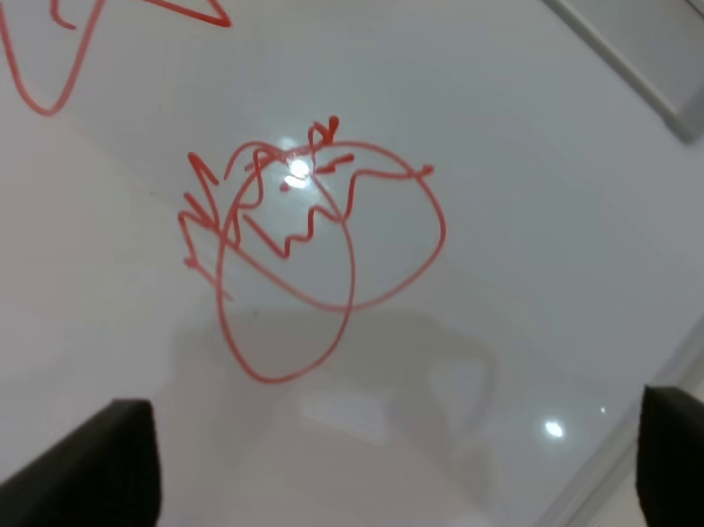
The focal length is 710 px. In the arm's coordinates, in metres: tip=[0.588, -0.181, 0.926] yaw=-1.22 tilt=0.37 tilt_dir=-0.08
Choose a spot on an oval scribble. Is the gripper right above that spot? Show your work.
Oval scribble: at (311, 247)
Spot straight below the gripper: (299, 290)
Gap right in the image ≈ 0.005 m
Gap up in the image ≈ 0.017 m
Image right, in the arm's axes = (cos(yaw), sin(yaw)) = (cos(-1.22), sin(-1.22)) = (0.344, -0.939)
Image up, in the arm's axes = (-sin(yaw), cos(yaw)) = (0.939, 0.344)
Move = gap right × image right + gap up × image up = 0.005 × (0.344, -0.939) + 0.017 × (0.939, 0.344) = (0.018, 0.001) m
Goal = tip + move = (0.588, -0.181) + (0.018, 0.001) = (0.606, -0.180) m
Length of the move = √(0.018² + 0.001²) = 0.018 m
Lined up (within 0.02 m)? 0.018 < 0.02, so yes
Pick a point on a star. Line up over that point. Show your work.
Star: at (70, 25)
Spot straight below the gripper: (299, 290)
Gap right in the image ≈ -0.088 m
Gap up in the image ≈ 0.105 m
Image right, in the arm's axes = (cos(yaw), sin(yaw)) = (cos(-1.22), sin(-1.22)) = (0.344, -0.939)
Image up, in the arm's axes = (-sin(yaw), cos(yaw)) = (0.939, 0.344)
Move = gap right × image right + gap up × image up = -0.088 × (0.344, -0.939) + 0.105 × (0.939, 0.344) = (0.068, 0.119) m
Goal = tip + move = (0.588, -0.181) + (0.068, 0.119) = (0.656, -0.062) m
Length of the move = √(0.068² + 0.119²) = 0.137 m
Lined up to begin with (within 0.02 m)? 0.137 ≥ 0.02, so no
